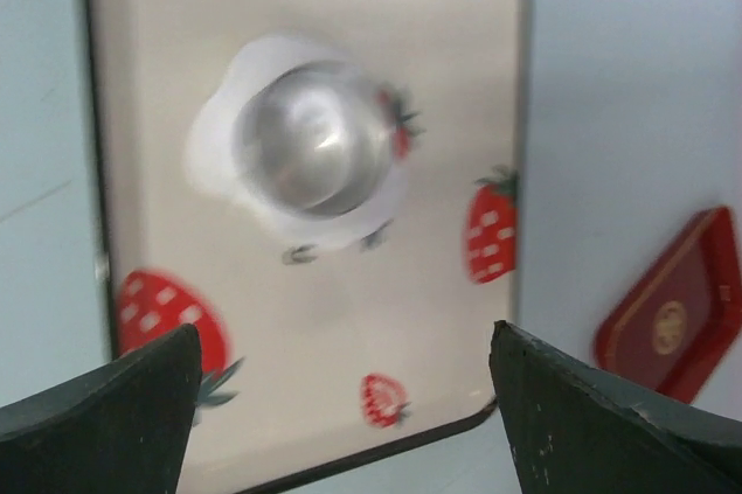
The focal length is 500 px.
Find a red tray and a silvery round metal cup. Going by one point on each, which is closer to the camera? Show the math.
Red tray: pixel (667, 332), depth ≈ 50.7 cm
Silvery round metal cup: pixel (316, 130), depth ≈ 27.0 cm
Comparison: 27.0 < 50.7
Closer to the camera: silvery round metal cup
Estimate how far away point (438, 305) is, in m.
0.338
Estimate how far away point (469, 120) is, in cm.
33.0
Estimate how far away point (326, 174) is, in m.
0.276
